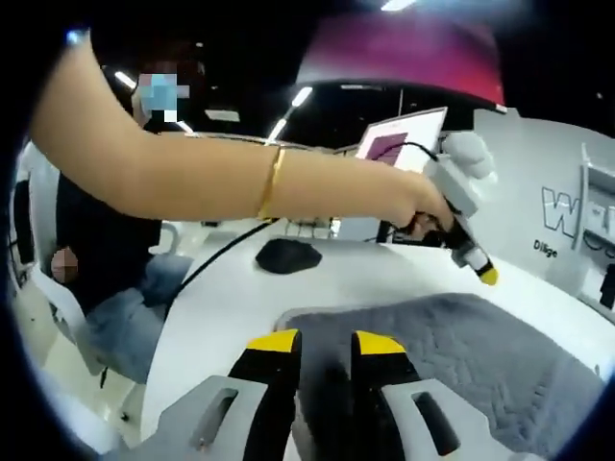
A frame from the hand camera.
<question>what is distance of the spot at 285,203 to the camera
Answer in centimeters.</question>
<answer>14.6</answer>
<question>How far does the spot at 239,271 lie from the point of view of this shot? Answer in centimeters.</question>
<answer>24.6</answer>
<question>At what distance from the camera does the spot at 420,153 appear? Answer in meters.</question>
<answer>0.389</answer>
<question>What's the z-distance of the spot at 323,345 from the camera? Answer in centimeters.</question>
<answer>14.6</answer>
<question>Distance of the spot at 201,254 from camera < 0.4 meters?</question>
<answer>Yes.</answer>
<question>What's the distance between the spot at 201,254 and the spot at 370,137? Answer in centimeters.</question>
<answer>63.1</answer>
